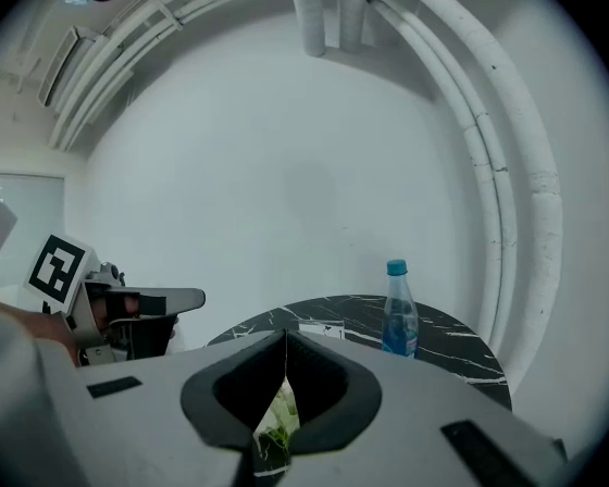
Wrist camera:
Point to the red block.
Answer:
There isn't a red block in this view.
